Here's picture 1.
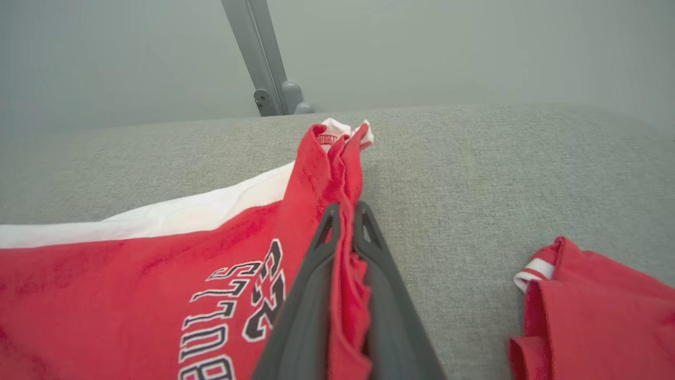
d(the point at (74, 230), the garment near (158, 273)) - 8.5 cm.
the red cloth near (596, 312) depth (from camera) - 10.7 cm.
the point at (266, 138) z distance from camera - 24.7 cm.
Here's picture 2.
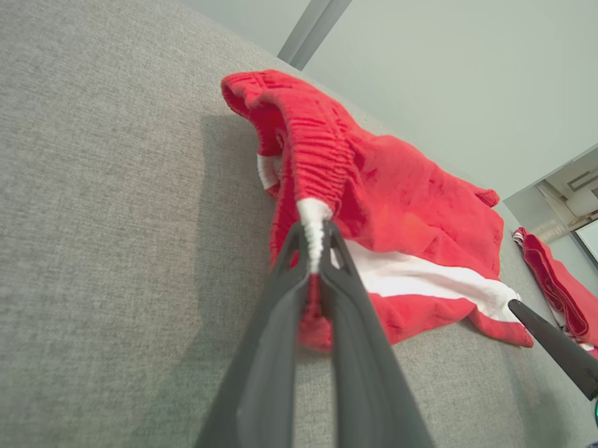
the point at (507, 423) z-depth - 21.1 cm.
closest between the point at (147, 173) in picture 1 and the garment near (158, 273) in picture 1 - The garment near (158, 273) in picture 1.
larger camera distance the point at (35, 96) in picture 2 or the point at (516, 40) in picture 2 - The point at (516, 40) in picture 2.
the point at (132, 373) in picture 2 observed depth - 10.2 cm.
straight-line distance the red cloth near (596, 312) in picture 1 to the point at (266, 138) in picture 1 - 24.9 cm.
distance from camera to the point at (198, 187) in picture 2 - 15.4 cm.
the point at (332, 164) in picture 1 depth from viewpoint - 12.5 cm.
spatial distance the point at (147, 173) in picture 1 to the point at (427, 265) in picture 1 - 24.0 cm.
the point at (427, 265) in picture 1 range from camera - 15.4 cm.
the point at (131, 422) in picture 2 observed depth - 9.6 cm.
